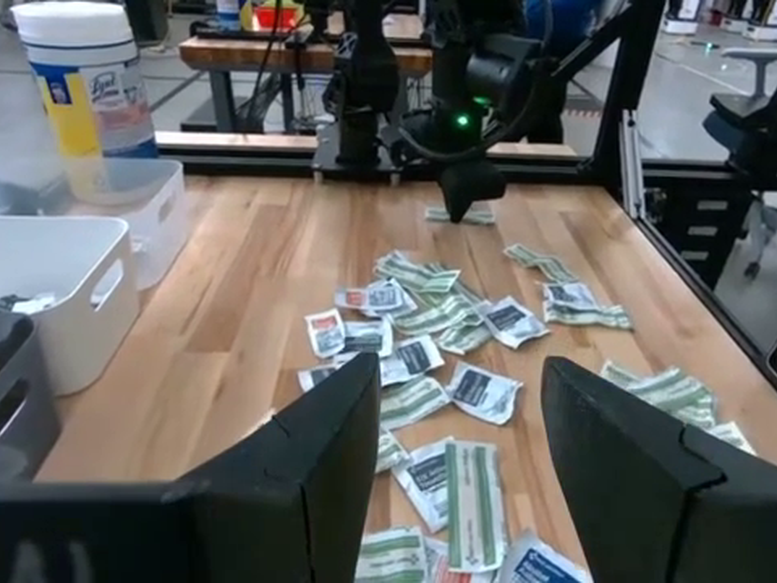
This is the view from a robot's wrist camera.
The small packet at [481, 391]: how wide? 0.050 m
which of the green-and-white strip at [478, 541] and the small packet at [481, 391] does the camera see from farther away the small packet
